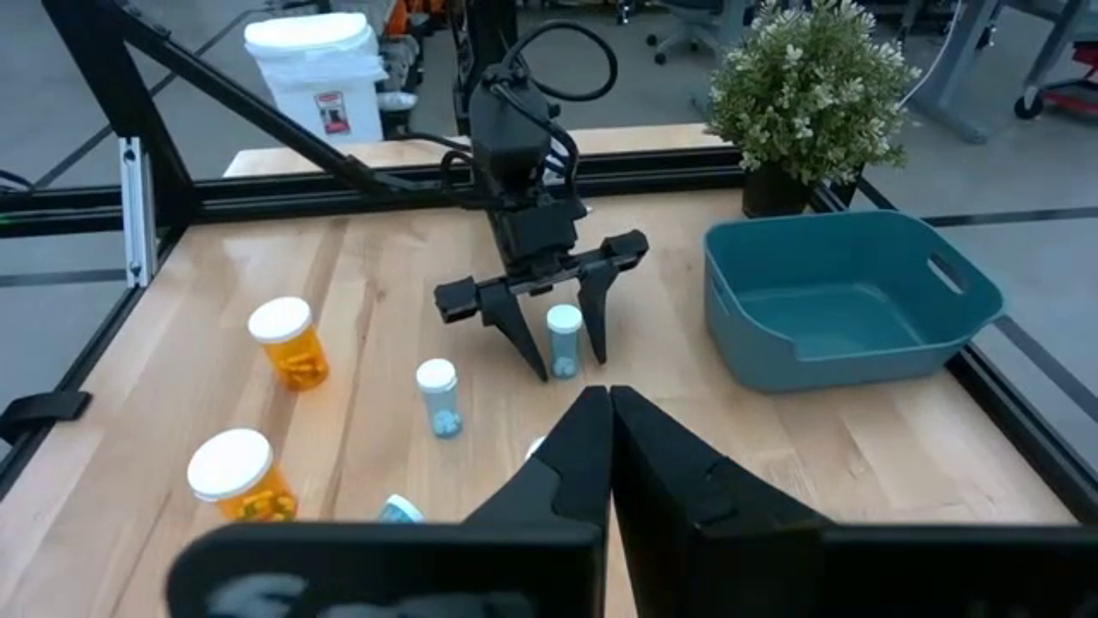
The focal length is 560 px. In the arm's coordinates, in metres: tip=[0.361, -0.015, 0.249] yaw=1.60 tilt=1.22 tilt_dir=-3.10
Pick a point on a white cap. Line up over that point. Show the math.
White cap: at (234, 457)
Where the gripper would land: below the image
Offset right in the image ~ -0.205 m
Offset up in the image ~ 0.120 m
Image right, in the arm's axes = (cos(yaw), sin(yaw)) = (cos(1.60), sin(1.60)) = (-0.029, 1.000)
Image up, in the arm's axes = (-sin(yaw), cos(yaw)) = (-1.000, -0.029)
Move = offset right * image right + offset up * image up = -0.205 * (-0.029, 1.000) + 0.120 * (-1.000, -0.029) = (-0.114, -0.208) m
Goal = tip + move = (0.361, -0.015) + (-0.114, -0.208) = (0.247, -0.223) m
Distance to move = sqrt((-0.114)**2 + (-0.208)**2) = 0.237 m
Already lined up (within 0.02 m)? 0.237 >= 0.02, so no
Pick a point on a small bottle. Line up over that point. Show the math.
Small bottle: at (436, 375)
Where the gripper would land: below the image
Offset right in the image ~ -0.095 m
Offset up in the image ~ 0.191 m
Image right, in the arm's axes = (cos(yaw), sin(yaw)) = (cos(1.60), sin(1.60)) = (-0.029, 1.000)
Image up, in the arm's axes = (-sin(yaw), cos(yaw)) = (-1.000, -0.029)
Move = offset right * image right + offset up * image up = -0.095 * (-0.029, 1.000) + 0.191 * (-1.000, -0.029) = (-0.188, -0.101) m
Goal = tip + move = (0.361, -0.015) + (-0.188, -0.101) = (0.173, -0.116) m
Distance to move = sqrt((-0.188)**2 + (-0.101)**2) = 0.213 m
Already lined up (within 0.02 m)? 0.213 >= 0.02, so no
